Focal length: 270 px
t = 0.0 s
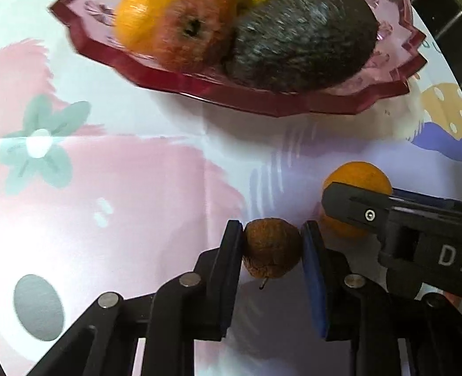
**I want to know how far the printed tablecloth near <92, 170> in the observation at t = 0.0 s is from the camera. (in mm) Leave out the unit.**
150

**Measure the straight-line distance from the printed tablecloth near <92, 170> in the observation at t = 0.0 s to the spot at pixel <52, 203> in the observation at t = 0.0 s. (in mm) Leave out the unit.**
34

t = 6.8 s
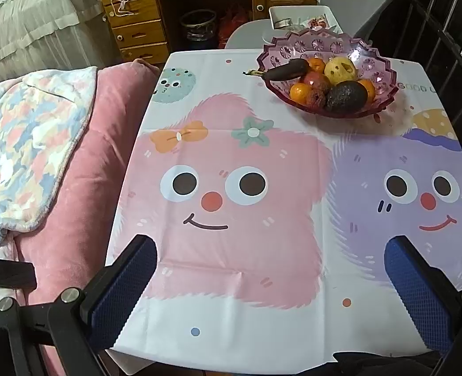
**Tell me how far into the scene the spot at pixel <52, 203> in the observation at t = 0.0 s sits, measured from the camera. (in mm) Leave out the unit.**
140

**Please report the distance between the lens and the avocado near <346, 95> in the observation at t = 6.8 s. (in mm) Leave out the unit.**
385

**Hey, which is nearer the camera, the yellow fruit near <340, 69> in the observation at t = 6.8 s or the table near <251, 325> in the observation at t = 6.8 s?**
table

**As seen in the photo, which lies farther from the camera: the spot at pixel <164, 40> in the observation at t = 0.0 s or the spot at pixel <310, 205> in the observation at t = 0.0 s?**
spot at pixel <310, 205> in the observation at t = 0.0 s

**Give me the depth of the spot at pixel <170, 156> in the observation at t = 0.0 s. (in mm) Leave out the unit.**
160

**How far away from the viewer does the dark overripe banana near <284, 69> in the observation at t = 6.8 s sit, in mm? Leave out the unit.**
426

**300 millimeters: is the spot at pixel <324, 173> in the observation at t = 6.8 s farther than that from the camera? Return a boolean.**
True

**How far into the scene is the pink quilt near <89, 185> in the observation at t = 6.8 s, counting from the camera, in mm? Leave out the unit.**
636

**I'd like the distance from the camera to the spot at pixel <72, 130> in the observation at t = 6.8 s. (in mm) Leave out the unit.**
698

